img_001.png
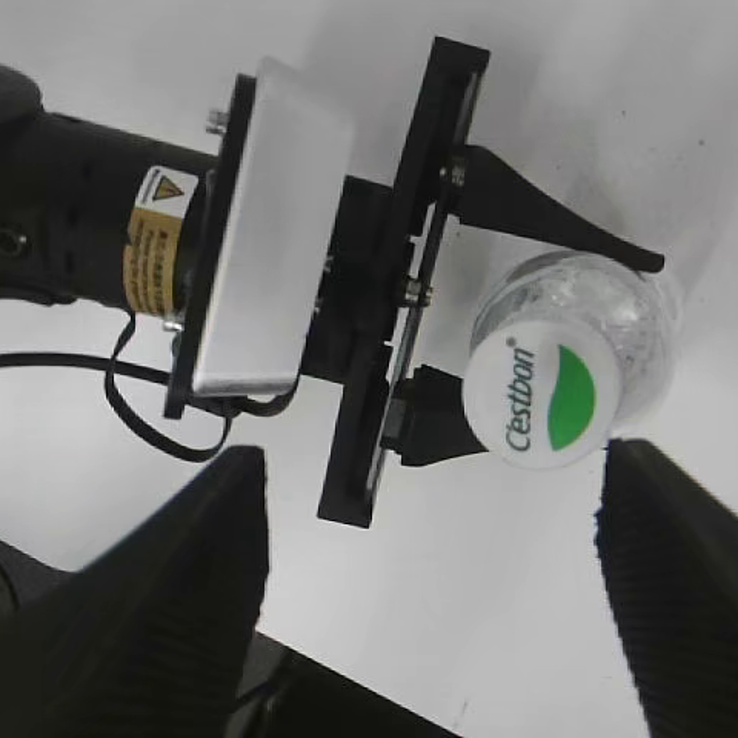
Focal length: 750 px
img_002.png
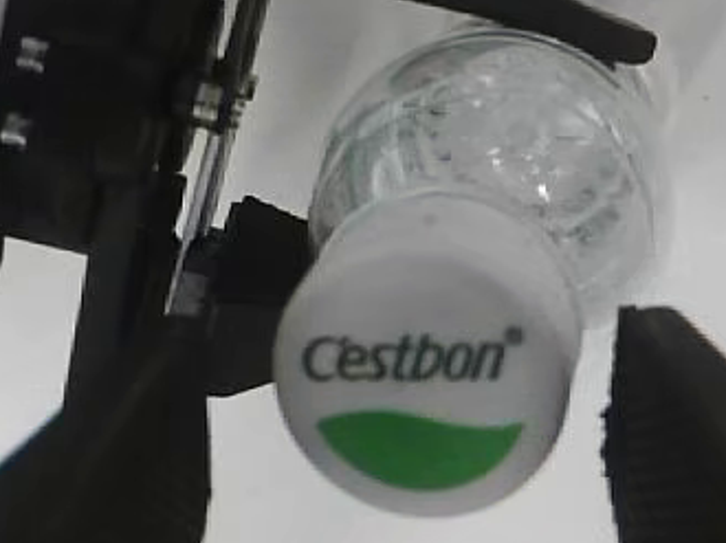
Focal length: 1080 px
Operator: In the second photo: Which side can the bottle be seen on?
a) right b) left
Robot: a
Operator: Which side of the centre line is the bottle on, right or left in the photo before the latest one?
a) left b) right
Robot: b
